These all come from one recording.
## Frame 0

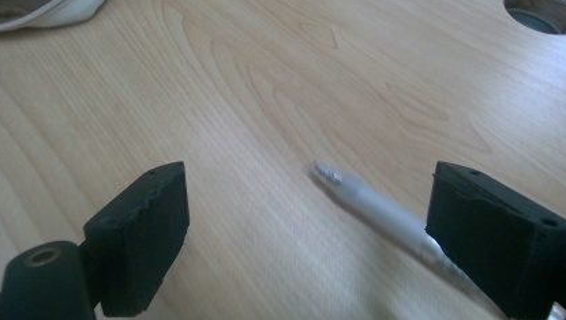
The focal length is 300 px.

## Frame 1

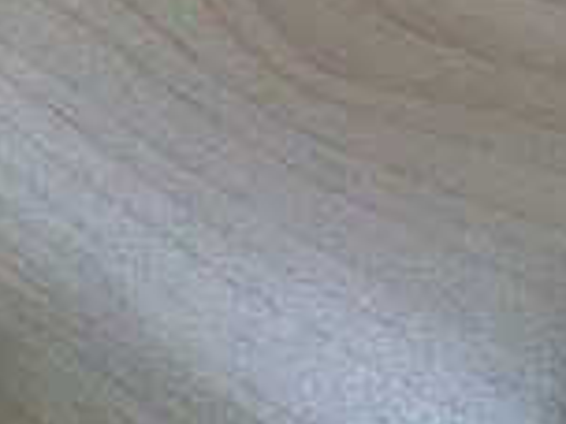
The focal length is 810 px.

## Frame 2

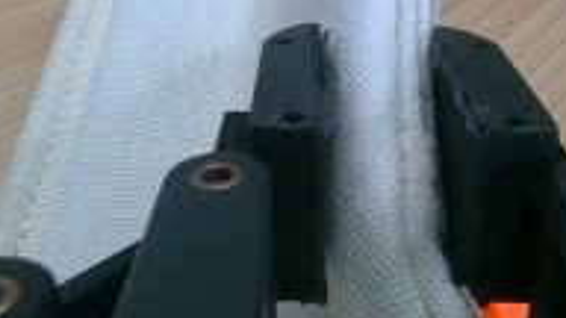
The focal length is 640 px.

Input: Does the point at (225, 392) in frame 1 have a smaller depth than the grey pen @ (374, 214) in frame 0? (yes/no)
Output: yes
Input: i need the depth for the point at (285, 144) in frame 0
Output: 14.4 cm
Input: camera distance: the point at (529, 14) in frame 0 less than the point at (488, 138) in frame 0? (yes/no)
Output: no
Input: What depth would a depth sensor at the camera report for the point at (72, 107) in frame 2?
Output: 17.7 cm
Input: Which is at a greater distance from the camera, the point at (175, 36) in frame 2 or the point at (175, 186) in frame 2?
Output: the point at (175, 36) in frame 2
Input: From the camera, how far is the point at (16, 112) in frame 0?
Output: 14.9 cm
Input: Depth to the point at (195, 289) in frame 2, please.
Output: 6.1 cm
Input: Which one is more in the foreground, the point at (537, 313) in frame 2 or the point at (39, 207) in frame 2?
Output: the point at (537, 313) in frame 2
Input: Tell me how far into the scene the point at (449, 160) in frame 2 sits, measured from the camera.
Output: 9.5 cm
